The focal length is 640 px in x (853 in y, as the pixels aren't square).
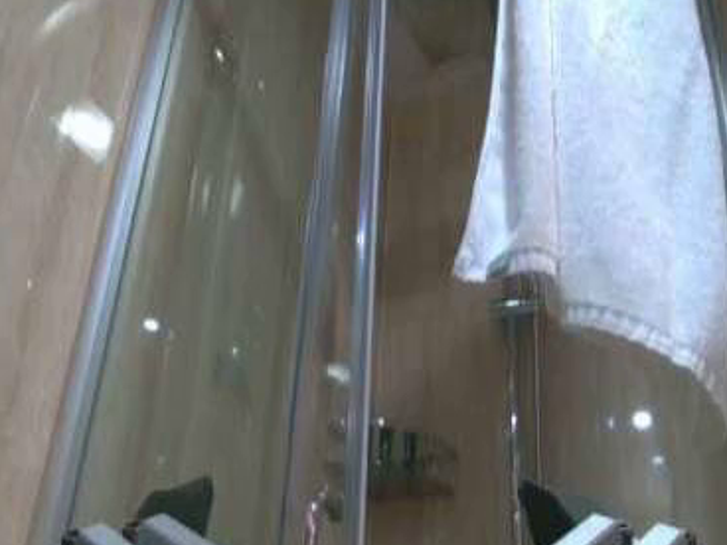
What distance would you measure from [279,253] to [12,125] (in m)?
0.410

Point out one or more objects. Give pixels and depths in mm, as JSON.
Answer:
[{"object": "hanging towel", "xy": [595, 79], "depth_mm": 690}]

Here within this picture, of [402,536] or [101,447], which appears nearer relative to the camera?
[101,447]

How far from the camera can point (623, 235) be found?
0.612m

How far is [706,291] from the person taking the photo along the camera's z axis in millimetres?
575

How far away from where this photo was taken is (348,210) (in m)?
0.786

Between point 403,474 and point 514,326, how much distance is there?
0.383 meters

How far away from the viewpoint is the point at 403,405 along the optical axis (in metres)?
1.664

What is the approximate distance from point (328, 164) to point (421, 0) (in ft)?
2.374

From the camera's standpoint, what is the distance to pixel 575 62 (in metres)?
0.701

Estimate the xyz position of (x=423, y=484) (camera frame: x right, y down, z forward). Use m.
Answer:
(0.146, 0.387, 1.557)

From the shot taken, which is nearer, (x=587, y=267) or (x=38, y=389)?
(x=587, y=267)

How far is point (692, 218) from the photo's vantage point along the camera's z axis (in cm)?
61.3

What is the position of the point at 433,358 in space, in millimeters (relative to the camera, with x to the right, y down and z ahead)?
(182, 168, 1677)

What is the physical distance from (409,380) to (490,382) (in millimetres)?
223

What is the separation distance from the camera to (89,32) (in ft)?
3.377

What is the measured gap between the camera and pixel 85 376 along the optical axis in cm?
89.3

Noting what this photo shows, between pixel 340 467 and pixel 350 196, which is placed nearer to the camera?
pixel 340 467
